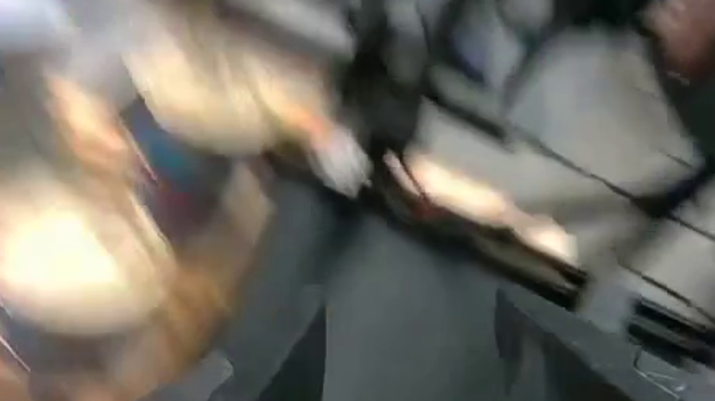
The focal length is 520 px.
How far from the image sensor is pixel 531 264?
2.579ft

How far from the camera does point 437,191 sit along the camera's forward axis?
0.830 metres

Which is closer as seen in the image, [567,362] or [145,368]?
[567,362]

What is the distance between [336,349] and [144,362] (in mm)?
286

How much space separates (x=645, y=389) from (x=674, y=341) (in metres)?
0.844

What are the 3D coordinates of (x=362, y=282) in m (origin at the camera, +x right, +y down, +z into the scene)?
(0.006, 0.105, 0.656)

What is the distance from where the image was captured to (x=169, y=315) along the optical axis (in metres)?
0.349

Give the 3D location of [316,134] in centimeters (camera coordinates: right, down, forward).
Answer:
(-6.6, -10.5, 83.1)

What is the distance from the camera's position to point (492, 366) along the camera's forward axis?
24.60 inches

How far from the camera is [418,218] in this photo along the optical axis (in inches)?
30.32

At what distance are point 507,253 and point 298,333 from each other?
0.747m

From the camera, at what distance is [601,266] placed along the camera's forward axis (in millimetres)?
814

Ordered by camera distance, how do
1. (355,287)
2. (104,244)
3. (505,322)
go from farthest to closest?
(355,287) > (104,244) > (505,322)

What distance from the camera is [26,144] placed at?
36.0 cm

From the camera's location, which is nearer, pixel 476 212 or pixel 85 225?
pixel 85 225

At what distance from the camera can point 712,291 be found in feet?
2.879

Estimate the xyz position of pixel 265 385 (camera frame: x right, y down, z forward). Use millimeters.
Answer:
(-11, 23, 62)

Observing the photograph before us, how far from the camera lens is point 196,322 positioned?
1.179ft

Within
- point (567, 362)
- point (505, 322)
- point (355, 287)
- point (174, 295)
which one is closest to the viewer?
point (567, 362)

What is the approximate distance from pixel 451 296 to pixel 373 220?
156 mm

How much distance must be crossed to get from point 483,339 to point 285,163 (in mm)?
376

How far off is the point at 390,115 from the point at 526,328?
1.904 ft

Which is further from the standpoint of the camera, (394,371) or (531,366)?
(394,371)
